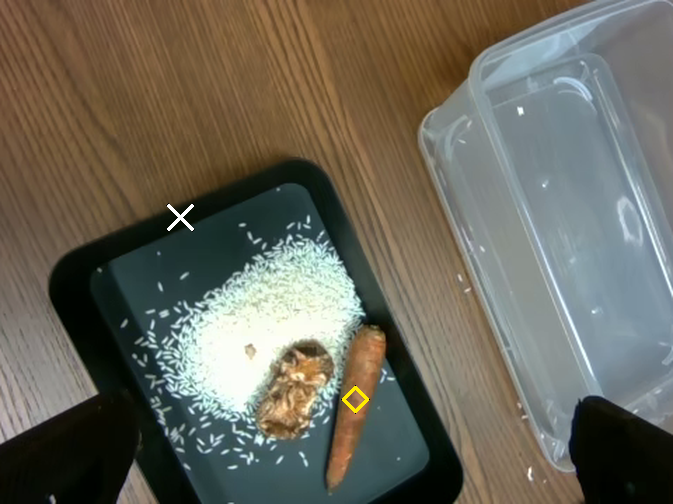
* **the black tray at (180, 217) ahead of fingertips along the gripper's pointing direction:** 225 mm
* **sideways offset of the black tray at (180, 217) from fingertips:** 123 mm to the left
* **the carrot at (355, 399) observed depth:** 326 mm
